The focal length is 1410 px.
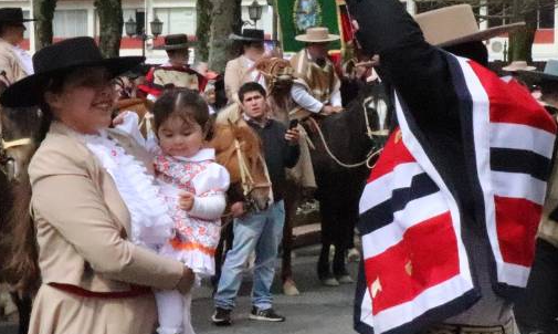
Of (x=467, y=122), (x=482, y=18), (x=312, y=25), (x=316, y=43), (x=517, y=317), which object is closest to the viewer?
(x=467, y=122)

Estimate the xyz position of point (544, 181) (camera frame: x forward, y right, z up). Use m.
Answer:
(4.08, 0.77, -0.04)

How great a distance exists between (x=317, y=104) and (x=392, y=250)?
32.9 feet

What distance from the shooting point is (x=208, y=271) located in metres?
4.78

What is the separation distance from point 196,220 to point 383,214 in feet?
3.51

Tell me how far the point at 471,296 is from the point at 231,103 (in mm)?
9382

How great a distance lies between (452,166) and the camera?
3.94 metres

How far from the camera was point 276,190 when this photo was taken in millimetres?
12336

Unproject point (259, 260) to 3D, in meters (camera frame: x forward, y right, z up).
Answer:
(11.83, -0.17, -0.78)

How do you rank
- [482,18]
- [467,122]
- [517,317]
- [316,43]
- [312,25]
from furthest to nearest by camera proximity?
[482,18], [312,25], [316,43], [517,317], [467,122]

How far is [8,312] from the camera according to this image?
397 inches

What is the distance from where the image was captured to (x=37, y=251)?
476 centimetres

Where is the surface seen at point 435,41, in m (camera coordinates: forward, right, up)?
(4.22, 0.47, 0.37)

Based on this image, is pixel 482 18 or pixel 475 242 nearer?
pixel 475 242

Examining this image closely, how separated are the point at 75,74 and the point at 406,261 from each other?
4.49 feet

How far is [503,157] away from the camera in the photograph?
3.94 metres

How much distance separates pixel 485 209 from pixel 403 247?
26 cm

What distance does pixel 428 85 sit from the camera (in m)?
3.85

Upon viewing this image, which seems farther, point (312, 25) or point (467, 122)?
point (312, 25)

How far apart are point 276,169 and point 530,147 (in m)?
8.34

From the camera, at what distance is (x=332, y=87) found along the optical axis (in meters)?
14.8

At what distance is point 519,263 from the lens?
3.94 meters

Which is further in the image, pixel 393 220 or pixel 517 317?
pixel 517 317
